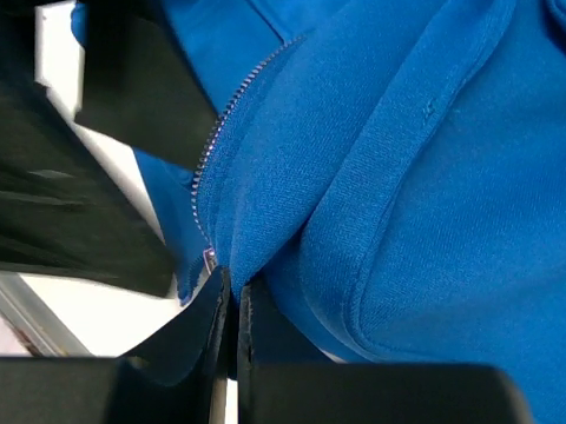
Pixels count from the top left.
Report the depth value at the surface at (137,283). In cm, please. No need to be exact. Tell me briefly. Answer: Around 13 centimeters.
Report the point-to-point distance between the surface at (210,103) and the surface at (140,194). In cm, please. No need to be exact. Tell me briefly. Answer: Around 18 centimeters, point to point.
The surface at (210,103) closer than 10 centimeters to the lens? Yes or no? Answer: No
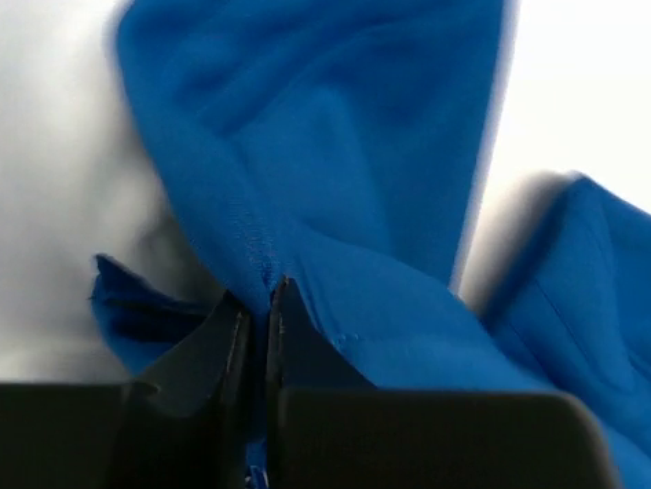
Report the depth value at the surface at (225,55). In cm, please. No need to be exact. Tell me briefly. Answer: Around 19 centimeters.
Report the point-to-point distance between the surface at (225,55) and the surface at (622,367). In cm, please. No need to be exact. Tell me briefly. Answer: Around 21 centimeters, point to point.
The surface at (584,358) closer than 50 centimeters to the lens? Yes or no? Answer: Yes
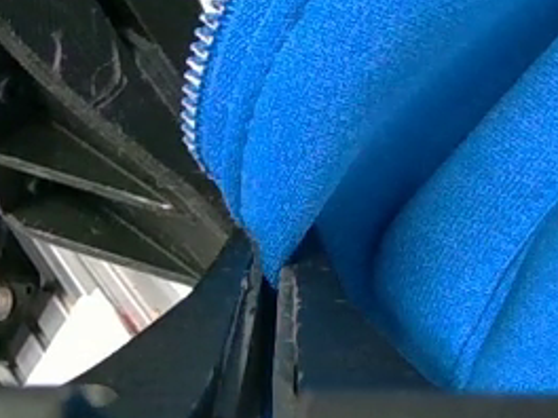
Report the depth value at the surface at (497,214). In cm, please. No need to be exact. Tell me briefly. Answer: Around 12 centimeters.
Report the point-to-point distance between the surface at (438,256) and the surface at (337,159). In cm, please. No need to be exact. Tell me briefly. Answer: Around 2 centimeters, point to point.
The surface at (17,51) closer than 8 centimeters to the lens? Yes or no? Answer: No
